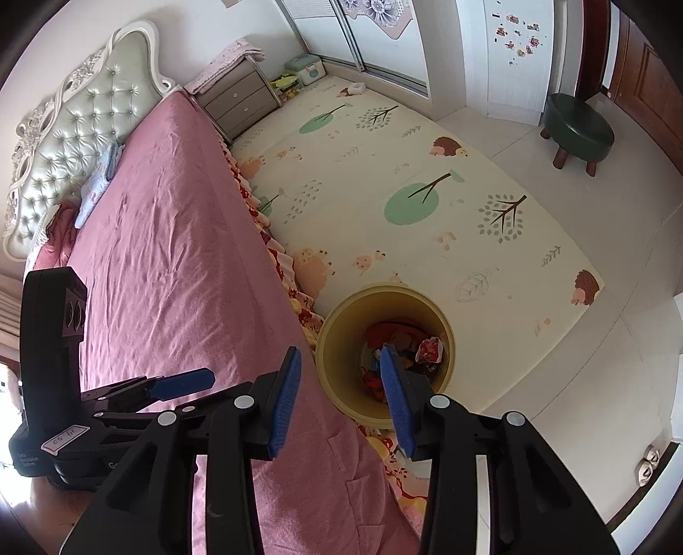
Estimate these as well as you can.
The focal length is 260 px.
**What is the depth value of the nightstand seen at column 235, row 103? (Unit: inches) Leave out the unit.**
47.6

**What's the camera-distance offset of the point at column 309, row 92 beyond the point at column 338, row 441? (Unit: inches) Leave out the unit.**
39.7

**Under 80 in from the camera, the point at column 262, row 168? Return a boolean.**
true

